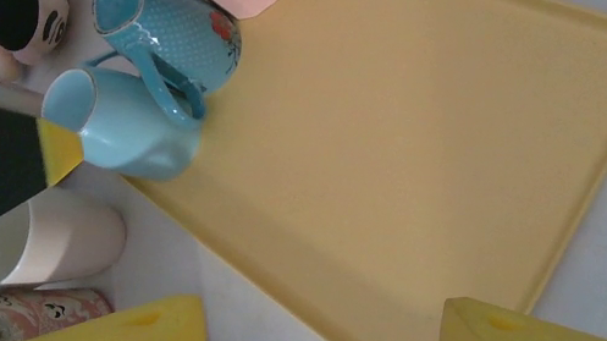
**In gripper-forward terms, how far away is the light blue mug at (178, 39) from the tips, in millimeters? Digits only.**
291

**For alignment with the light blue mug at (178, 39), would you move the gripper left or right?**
left

